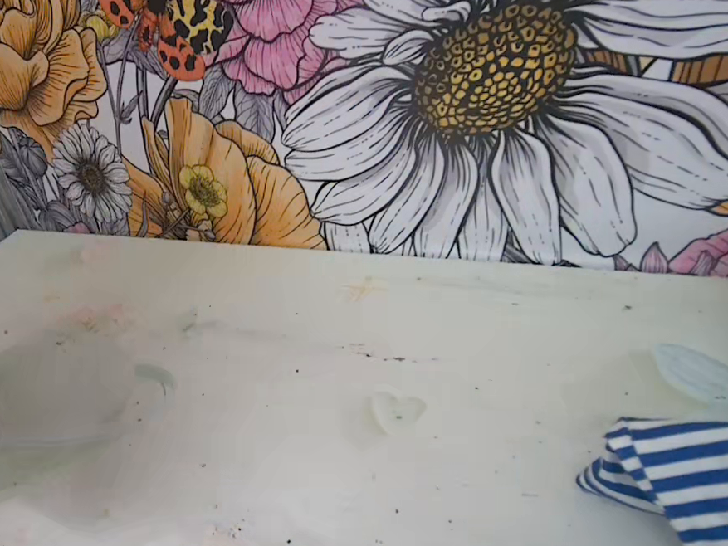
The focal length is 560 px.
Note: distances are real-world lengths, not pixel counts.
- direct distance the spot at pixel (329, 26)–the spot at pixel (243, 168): 0.153 meters
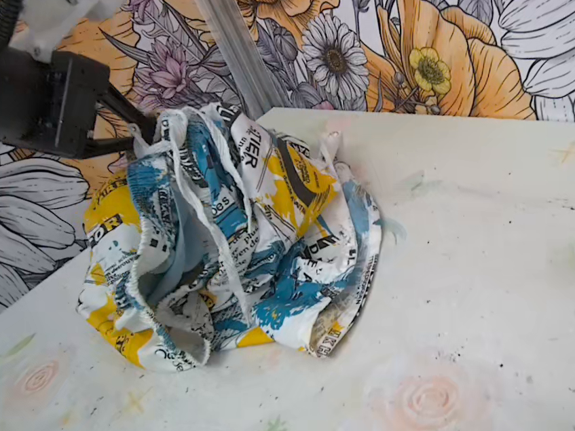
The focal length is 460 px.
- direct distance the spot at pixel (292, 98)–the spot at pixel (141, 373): 0.526 meters
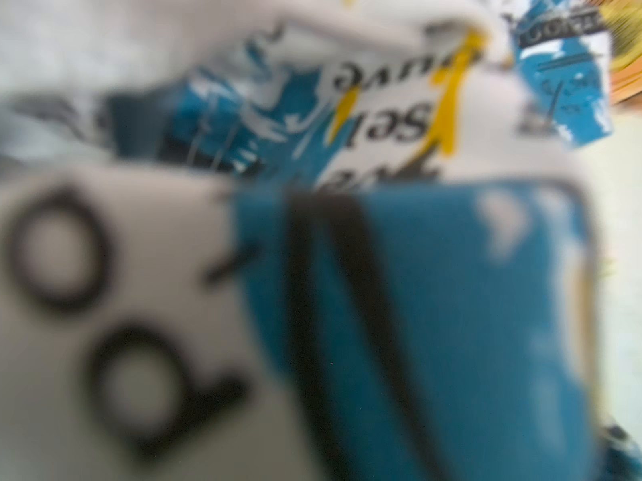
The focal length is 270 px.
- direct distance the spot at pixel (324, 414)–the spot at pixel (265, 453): 0.014 meters
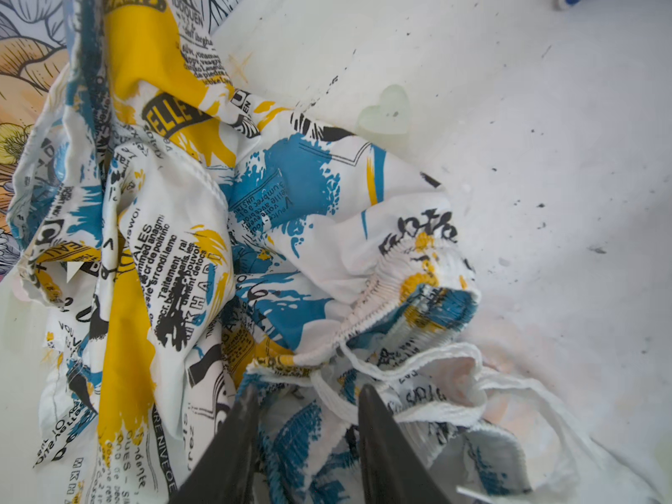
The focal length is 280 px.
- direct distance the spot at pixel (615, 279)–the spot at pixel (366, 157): 0.132 meters
